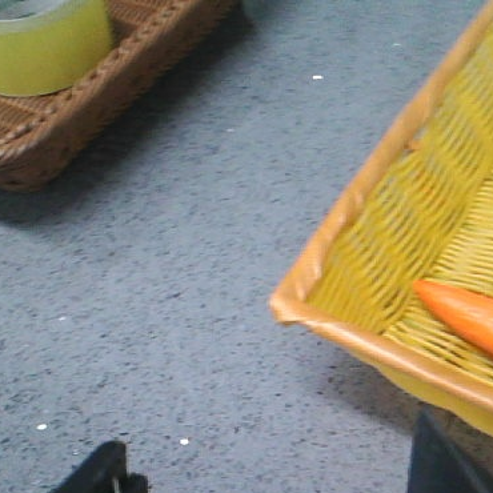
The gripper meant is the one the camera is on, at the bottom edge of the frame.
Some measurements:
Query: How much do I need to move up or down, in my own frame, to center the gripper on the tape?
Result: 3.0 inches up
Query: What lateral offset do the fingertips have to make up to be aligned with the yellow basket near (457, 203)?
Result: 4.3 inches right
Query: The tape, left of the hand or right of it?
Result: left
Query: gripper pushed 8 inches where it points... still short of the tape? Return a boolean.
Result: true
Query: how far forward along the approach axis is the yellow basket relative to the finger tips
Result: 10.9 inches
